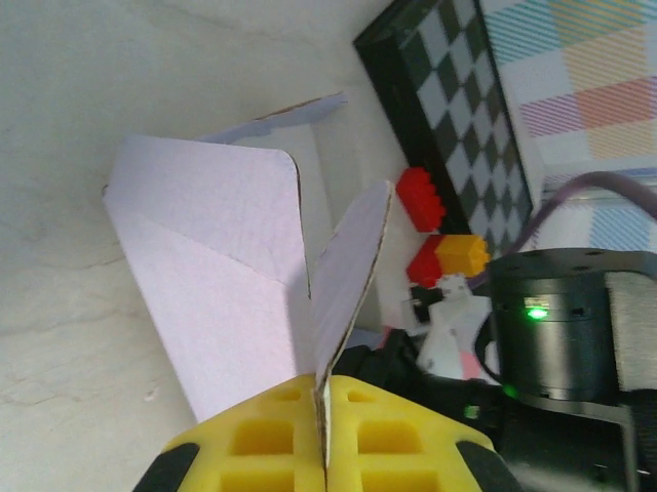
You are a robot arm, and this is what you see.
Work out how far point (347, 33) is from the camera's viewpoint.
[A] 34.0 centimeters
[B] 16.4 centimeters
A
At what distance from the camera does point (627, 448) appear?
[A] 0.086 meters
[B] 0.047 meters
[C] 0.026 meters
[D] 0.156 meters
D
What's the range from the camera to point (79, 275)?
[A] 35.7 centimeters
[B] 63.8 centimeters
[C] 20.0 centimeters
C
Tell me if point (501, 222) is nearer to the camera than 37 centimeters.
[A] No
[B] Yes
A
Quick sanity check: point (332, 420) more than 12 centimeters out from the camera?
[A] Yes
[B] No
B
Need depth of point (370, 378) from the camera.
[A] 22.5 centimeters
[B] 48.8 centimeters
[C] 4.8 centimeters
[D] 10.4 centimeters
A
